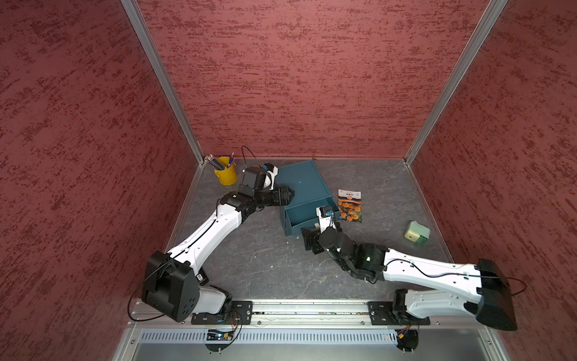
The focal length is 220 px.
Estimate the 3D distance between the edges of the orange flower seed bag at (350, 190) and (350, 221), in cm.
16.2
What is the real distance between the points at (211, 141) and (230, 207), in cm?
74.1
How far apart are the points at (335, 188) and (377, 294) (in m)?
0.49
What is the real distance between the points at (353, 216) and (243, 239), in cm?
50.2
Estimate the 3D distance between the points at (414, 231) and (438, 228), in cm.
21.5
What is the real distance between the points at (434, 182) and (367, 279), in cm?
77.4
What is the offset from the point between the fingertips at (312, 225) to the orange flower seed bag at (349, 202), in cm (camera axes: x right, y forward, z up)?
20.3, 30.0, 5.1
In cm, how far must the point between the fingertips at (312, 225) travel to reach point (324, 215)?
13.5
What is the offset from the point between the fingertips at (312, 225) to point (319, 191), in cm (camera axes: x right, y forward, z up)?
3.2, 6.5, 11.4
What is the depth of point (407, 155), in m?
1.25
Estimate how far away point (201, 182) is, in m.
1.14
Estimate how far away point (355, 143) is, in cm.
119.8
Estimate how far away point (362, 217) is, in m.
1.00
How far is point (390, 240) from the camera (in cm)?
93.4
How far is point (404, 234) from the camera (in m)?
0.94
